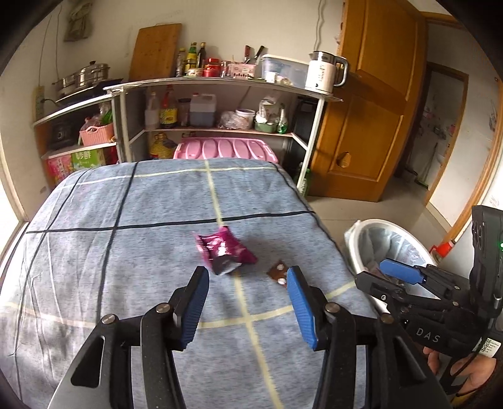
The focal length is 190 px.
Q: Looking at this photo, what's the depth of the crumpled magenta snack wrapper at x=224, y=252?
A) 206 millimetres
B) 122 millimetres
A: A) 206 millimetres
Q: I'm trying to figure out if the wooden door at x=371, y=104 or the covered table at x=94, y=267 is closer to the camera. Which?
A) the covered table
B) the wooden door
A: A) the covered table
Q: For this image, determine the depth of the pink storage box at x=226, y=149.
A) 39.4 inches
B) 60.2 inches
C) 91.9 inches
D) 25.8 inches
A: A) 39.4 inches
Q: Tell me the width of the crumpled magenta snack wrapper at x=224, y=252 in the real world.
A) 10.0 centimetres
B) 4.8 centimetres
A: B) 4.8 centimetres
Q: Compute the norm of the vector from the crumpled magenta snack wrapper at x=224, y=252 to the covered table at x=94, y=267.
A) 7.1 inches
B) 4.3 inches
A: A) 7.1 inches
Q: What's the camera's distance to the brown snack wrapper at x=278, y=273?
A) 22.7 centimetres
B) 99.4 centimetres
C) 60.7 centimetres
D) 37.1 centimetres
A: A) 22.7 centimetres
